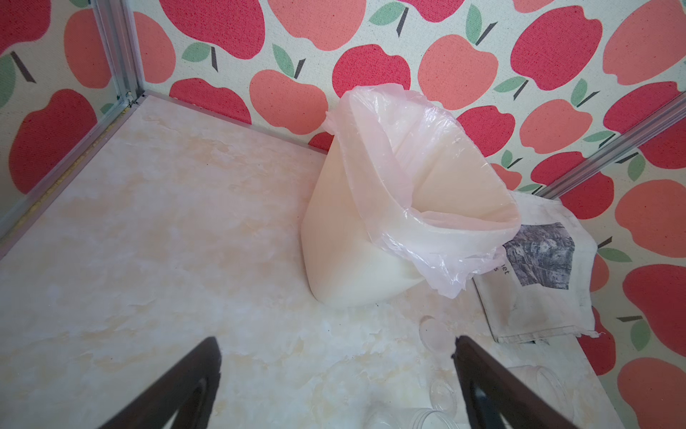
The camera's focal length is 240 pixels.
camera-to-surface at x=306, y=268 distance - 0.41 metres
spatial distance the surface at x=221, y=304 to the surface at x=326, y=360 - 0.17 metres
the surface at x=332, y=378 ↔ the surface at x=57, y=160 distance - 0.55 metres
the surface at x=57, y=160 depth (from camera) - 0.39 metres
